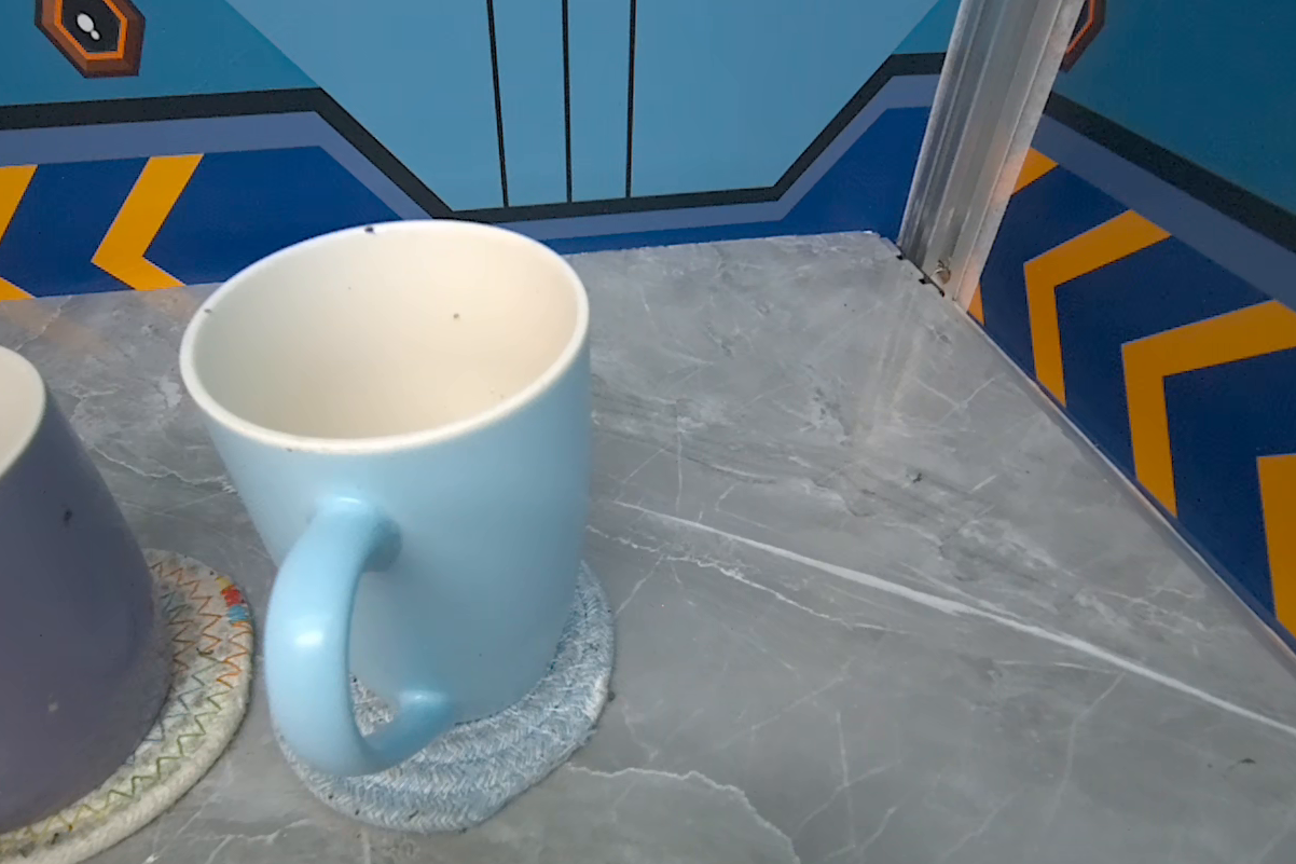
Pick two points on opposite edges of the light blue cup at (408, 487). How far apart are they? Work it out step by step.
Real size ~ 6.9 cm
Opposite edges: (257, 529), (590, 438)
Size in the image = sqrt((590 - 257)**2 + (529 - 438)**2) = 345 px
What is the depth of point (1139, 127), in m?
0.333
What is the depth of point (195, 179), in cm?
39.1
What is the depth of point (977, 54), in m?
0.391
